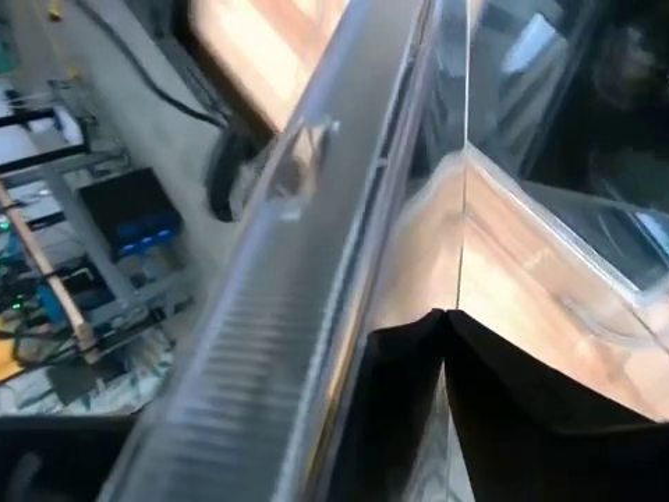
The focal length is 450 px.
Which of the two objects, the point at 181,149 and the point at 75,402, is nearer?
the point at 181,149

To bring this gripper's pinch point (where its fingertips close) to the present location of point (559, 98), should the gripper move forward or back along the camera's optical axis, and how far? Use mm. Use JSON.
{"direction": "forward", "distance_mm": 65}

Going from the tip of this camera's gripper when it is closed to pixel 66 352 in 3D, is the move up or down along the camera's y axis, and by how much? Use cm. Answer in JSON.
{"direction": "down", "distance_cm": 75.0}

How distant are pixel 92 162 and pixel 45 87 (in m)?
0.77

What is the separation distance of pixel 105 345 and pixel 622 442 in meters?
4.03

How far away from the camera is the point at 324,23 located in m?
0.26

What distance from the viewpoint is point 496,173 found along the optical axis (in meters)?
0.21

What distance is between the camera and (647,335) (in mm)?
185

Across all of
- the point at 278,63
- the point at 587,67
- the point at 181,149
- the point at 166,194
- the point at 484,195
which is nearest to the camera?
the point at 587,67

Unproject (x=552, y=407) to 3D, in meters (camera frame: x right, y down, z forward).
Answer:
(0.030, 0.021, 0.059)

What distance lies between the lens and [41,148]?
3.71 m

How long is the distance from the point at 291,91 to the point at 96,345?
3.77 meters

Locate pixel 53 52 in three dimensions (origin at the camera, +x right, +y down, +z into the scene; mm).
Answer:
(-2031, -1443, 3425)

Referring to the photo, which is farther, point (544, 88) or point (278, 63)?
point (278, 63)

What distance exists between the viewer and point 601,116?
16.4 centimetres

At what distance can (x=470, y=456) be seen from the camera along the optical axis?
3.31 inches

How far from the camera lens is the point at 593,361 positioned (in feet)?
0.69

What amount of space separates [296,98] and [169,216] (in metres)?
3.18

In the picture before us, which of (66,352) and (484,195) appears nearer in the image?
(484,195)

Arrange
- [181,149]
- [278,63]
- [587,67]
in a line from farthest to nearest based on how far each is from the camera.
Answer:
[181,149] > [278,63] > [587,67]

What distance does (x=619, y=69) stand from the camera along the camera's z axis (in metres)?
0.15

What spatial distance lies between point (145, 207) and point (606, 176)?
3.41 m

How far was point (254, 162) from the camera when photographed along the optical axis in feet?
1.12

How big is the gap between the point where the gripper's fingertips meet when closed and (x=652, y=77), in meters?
0.13

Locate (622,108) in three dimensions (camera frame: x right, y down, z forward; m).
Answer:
(0.106, -0.053, 0.158)

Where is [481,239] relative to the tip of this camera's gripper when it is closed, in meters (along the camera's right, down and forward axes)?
(0.059, -0.026, 0.125)
